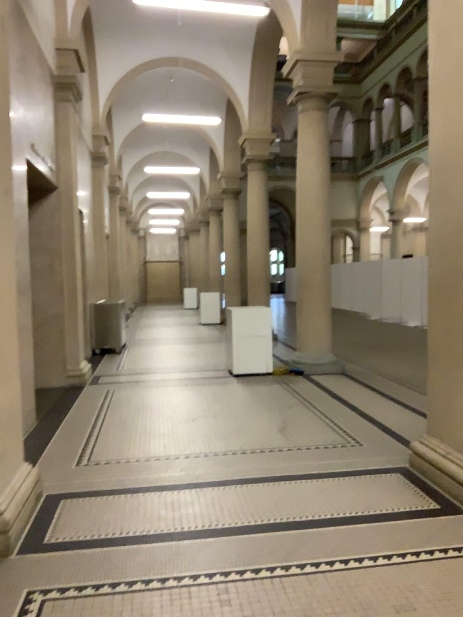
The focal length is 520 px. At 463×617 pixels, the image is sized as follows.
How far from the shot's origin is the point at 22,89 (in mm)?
3639

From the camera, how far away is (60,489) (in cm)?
366

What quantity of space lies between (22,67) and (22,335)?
1.89 m

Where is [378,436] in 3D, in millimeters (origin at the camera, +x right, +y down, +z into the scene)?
(1299, 1152, 4609)

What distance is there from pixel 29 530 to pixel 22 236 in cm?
179

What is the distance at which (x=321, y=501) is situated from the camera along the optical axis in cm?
337

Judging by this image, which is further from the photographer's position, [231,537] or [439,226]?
[439,226]

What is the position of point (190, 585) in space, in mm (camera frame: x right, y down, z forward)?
(-201, 1341, 2490)

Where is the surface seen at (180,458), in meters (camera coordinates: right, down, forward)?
(-0.42, 1.24, 4.24)

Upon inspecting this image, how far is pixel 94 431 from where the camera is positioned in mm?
4906

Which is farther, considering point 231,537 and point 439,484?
point 439,484

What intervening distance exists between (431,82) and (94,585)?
3.73 meters

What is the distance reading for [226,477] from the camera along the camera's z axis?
3820 mm

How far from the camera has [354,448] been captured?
434cm

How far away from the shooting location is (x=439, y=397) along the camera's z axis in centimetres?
370

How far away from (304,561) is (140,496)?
4.32ft

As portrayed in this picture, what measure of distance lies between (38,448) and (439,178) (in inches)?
152

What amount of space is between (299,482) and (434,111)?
110 inches

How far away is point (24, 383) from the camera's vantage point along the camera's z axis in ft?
11.5

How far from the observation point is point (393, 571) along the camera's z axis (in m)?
2.59
